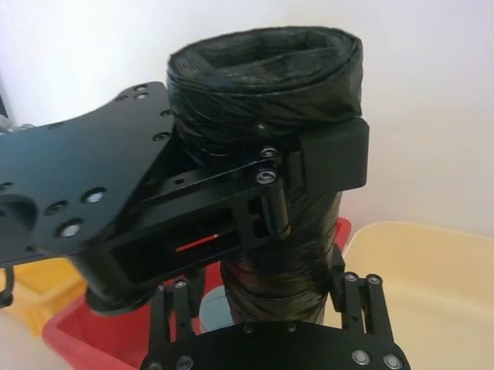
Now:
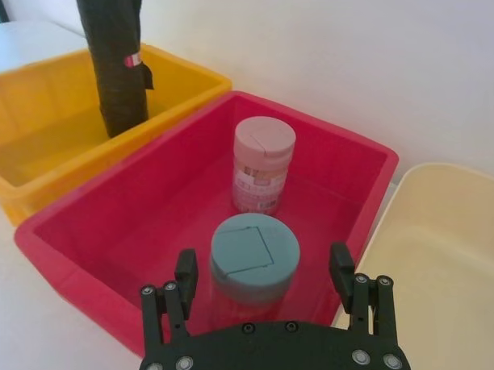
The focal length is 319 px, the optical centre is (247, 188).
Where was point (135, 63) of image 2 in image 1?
hidden
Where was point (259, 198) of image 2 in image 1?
hidden
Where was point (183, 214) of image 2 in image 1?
hidden
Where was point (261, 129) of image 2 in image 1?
hidden
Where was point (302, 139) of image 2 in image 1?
hidden
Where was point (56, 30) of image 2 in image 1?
hidden
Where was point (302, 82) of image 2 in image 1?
hidden
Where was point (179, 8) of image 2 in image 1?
hidden
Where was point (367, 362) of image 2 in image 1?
on the gripper
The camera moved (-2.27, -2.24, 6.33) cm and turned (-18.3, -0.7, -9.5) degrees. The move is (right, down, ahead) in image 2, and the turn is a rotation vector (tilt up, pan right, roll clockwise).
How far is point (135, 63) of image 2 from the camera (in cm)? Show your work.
In image 1: hidden, so can't triangulate
Depth by eye ≈ 30.6 cm
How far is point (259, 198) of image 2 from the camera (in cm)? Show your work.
In image 1: hidden, so can't triangulate
Depth by eye ≈ 26.7 cm
